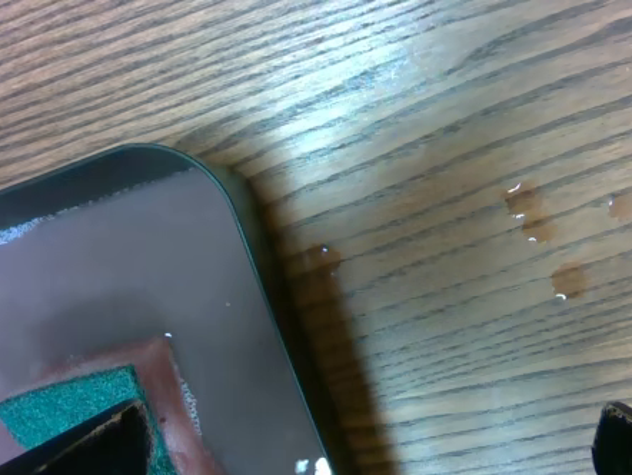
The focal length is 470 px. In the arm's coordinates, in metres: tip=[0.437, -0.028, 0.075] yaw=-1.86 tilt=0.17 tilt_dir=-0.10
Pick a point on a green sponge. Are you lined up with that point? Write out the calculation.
Green sponge: at (52, 408)
Going straight down, the gripper lands at: (378, 295)
Error right in the image ≈ -0.124 m
Error up in the image ≈ -0.043 m
Image right, in the arm's axes = (cos(yaw), sin(yaw)) = (cos(-1.86), sin(-1.86)) = (-0.285, -0.958)
Image up, in the arm's axes = (-sin(yaw), cos(yaw)) = (0.958, -0.285)
Move = error right × image right + error up × image up = -0.124 × (-0.285, -0.958) + (-0.043) × (0.958, -0.285) = (-0.006, 0.131) m
New position = tip + move = (0.437, -0.028) + (-0.006, 0.131) = (0.431, 0.103) m
Distance to move = √((-0.006)² + 0.131²) = 0.131 m
Lined up (within 0.02 m)? 0.131 ≥ 0.02, so no
